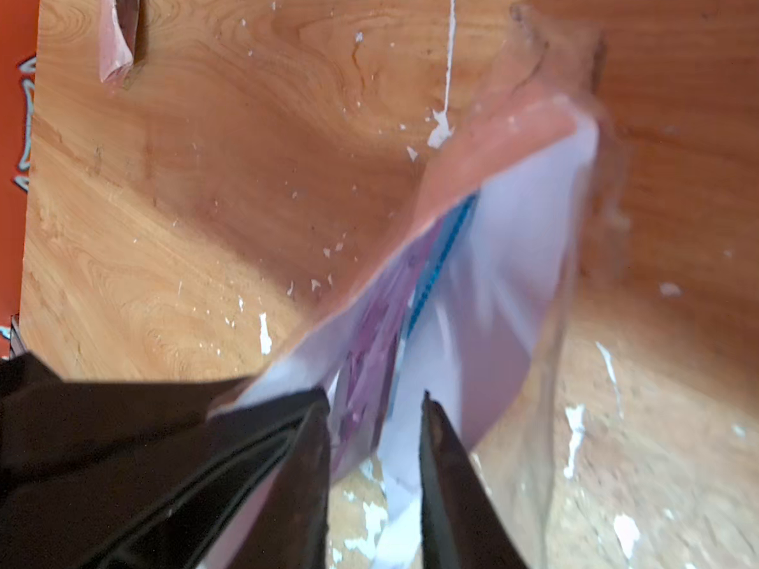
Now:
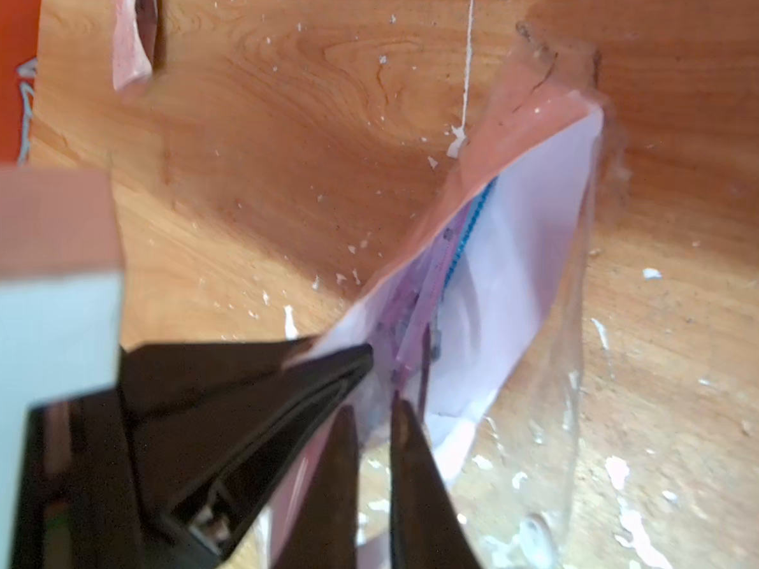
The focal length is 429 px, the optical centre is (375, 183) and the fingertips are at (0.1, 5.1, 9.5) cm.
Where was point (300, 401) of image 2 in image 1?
[226, 459]
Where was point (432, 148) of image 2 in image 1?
[411, 137]
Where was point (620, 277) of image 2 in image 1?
[630, 293]
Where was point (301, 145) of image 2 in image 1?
[276, 137]
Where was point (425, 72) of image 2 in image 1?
[404, 49]
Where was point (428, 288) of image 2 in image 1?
[392, 320]
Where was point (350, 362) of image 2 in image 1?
[295, 410]
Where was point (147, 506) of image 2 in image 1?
out of view
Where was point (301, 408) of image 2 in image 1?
[227, 467]
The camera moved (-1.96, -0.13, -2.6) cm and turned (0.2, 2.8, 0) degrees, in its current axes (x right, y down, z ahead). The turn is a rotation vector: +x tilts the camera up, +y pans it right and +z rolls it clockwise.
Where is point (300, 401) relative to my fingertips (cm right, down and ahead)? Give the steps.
In image 1: (226, 459)
Lens distortion: small
Without the rotation = (226, 459) rotated by (-0.2, -2.8, 0) degrees = (202, 466)
Parallax in x = 202 - 300 = -98 px
Pixels from centre = 202 - 375 = -173 px
Depth = (focal length * move right - pixels from centre * move ahead) / parallax = (429 * (-1.96) - (-173) * (-2.6)) / (-98) = (-840.84 - 449.8) / (-98) = -1290.64 / (-98) = 13.2 cm
Right of the camera ≈ -2.3 cm
Down from the camera ≈ 6.3 cm
From the fingertips = (right, down, depth) - fingertips = (-2.3, 6.3, 13.2) - (0.1, 5.1, 9.5) = (-2.4, 1.2, 3.7) cm
Between the fingers? no
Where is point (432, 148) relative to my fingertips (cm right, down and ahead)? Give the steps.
In image 1: (411, 137)
Lens distortion: small
Without the rotation = (411, 137) rotated by (-0.2, -2.8, 0) degrees = (390, 139)
Parallax in x = 390 - 432 = -42 px
Pixels from centre = 390 - 375 = 15 px
Depth = (focal length * move right - pixels from centre * move ahead) / parallax = (429 * (-1.96) - 15 * (-2.6)) / (-42) = (-840.84 - (-39)) / (-42) = -801.84 / (-42) = 19.1 cm
Right of the camera ≈ 2.5 cm
Down from the camera ≈ -1.4 cm
From the fingertips = (right, down, depth) - fingertips = (2.5, -1.4, 19.1) - (0.1, 5.1, 9.5) = (2.4, -6.5, 9.6) cm
Between the fingers? no
